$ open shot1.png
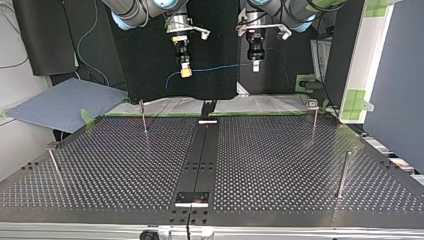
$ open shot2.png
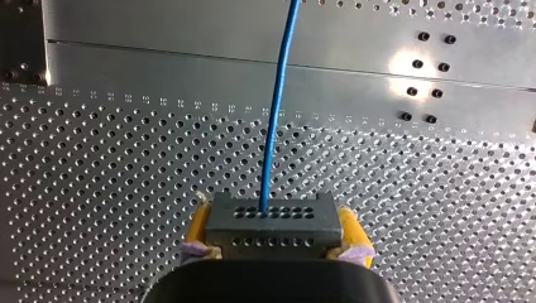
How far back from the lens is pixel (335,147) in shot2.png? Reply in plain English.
46.7 cm from the camera.
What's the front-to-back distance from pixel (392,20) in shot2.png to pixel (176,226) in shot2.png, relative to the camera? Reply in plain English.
Estimated 7.9 cm.
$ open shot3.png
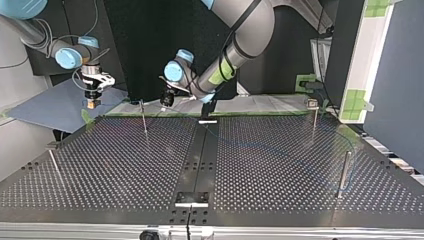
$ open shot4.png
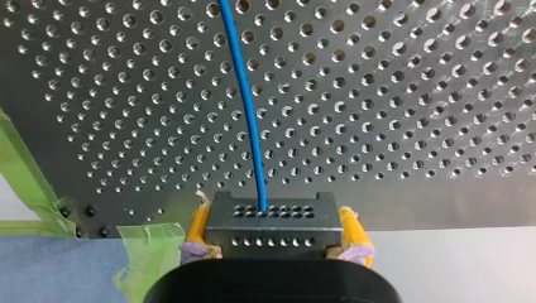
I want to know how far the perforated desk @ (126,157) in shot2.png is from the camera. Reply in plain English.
Somewhere near 46.5 cm.
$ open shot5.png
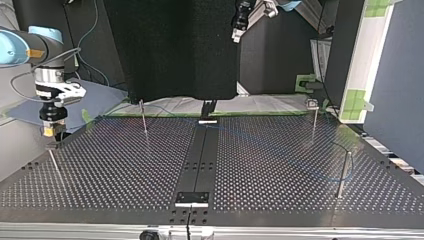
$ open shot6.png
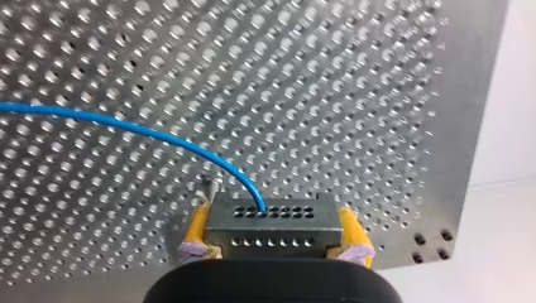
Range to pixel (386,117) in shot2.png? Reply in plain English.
Close to 45.2 cm.
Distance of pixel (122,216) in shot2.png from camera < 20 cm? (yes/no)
No.
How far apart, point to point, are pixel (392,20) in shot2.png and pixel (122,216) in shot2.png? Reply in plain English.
I'd say 40.3 cm.
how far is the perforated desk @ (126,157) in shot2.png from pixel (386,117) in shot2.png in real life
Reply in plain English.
Close to 31.6 cm.
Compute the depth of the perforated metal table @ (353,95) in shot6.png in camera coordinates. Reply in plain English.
The depth is 32.3 cm.
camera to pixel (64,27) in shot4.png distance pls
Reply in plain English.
Close to 27.1 cm.
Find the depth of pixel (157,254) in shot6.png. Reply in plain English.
40.1 cm or so.
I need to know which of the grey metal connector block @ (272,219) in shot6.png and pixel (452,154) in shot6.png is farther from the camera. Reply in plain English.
I'd go with pixel (452,154) in shot6.png.
